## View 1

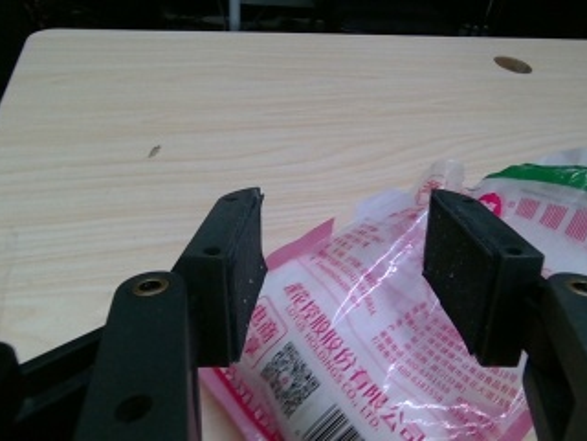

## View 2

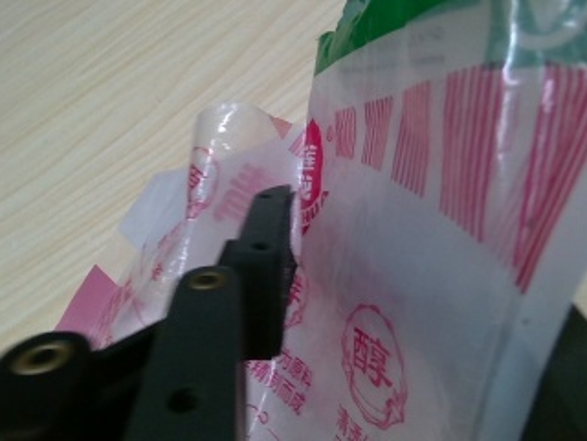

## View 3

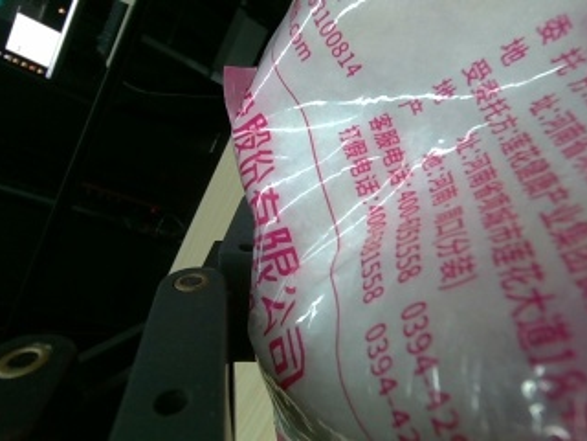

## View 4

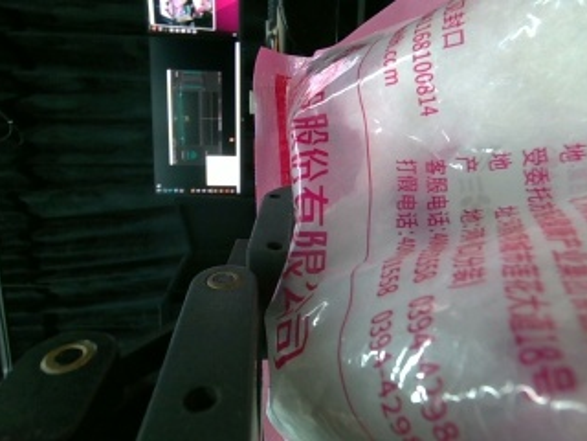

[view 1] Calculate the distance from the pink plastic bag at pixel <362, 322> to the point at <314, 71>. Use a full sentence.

The Euclidean distance from the pink plastic bag at pixel <362, 322> to the point at <314, 71> measures 33.0 centimetres.

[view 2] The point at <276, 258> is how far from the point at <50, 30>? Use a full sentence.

The estimated distance from the point at <276, 258> to the point at <50, 30> is 29.5 centimetres.

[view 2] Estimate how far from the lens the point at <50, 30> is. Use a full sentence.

Seen from the camera, the point at <50, 30> lies at a depth of 28.2 centimetres.

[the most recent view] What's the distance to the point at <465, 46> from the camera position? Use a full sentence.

Measured from the camera, the point at <465, 46> is 9.9 centimetres away.

